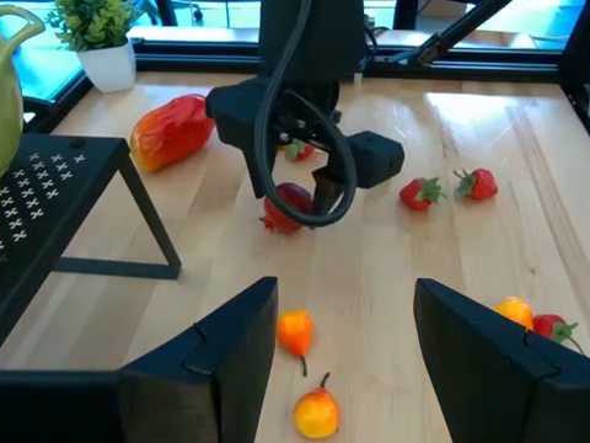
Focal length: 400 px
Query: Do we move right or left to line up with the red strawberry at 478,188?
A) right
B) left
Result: A) right
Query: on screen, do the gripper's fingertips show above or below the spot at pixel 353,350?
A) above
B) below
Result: A) above
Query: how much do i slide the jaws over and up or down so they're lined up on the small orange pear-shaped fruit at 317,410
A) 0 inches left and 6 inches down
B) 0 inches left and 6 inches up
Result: A) 0 inches left and 6 inches down
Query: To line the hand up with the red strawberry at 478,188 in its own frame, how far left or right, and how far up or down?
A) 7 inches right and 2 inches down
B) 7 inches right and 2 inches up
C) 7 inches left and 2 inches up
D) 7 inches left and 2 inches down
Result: A) 7 inches right and 2 inches down
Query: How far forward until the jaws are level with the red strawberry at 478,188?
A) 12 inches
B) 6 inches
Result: A) 12 inches
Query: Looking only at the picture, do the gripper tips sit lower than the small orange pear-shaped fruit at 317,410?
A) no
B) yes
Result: A) no
